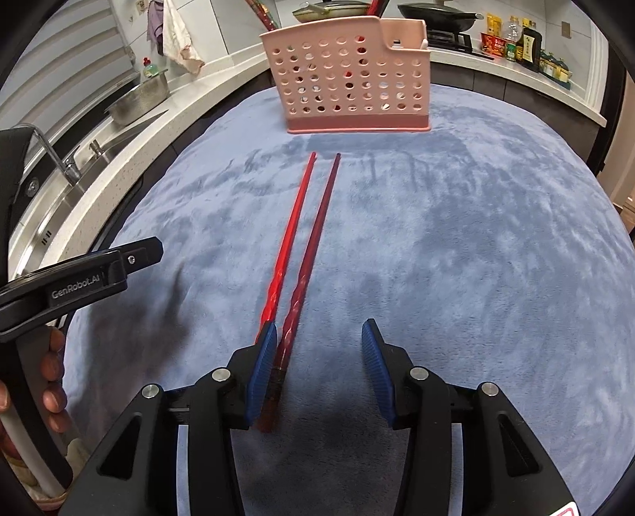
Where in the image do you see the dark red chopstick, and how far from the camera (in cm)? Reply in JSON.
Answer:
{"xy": [316, 238], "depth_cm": 17.6}

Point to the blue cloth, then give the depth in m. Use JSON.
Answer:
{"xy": [476, 246], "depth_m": 0.147}

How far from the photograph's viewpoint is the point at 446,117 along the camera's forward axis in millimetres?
254

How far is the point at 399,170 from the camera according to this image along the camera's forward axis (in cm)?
20.1

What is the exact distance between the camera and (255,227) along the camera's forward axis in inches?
7.65

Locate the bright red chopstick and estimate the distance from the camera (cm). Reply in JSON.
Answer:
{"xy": [290, 234], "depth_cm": 18.0}

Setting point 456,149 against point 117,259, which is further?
point 456,149

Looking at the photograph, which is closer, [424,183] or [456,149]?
[424,183]

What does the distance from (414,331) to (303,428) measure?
8.2 centimetres

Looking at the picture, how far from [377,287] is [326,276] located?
3.4cm

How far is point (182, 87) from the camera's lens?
659 millimetres

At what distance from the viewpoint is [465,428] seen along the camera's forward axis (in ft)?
0.200

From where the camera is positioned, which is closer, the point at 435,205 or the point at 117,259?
the point at 117,259

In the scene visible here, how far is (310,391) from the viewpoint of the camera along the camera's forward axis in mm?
121

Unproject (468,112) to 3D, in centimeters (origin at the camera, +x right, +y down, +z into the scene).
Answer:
(21.9, -22.6, 25.9)

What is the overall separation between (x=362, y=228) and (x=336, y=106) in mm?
178

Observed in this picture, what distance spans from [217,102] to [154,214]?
391mm

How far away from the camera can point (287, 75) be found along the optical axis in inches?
8.62

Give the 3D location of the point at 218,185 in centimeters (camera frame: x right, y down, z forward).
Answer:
(-11.0, -8.9, 24.3)

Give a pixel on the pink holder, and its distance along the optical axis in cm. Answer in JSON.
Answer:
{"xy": [349, 76], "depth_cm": 20.8}

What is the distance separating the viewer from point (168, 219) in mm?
225
